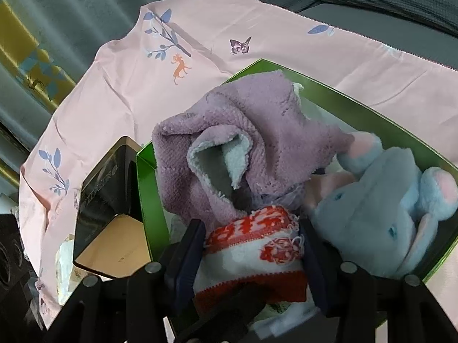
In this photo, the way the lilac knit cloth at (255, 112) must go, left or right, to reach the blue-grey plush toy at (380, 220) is right.
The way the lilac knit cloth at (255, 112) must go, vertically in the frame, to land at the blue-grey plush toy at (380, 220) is down.
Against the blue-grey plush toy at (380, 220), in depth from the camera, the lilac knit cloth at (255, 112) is farther.
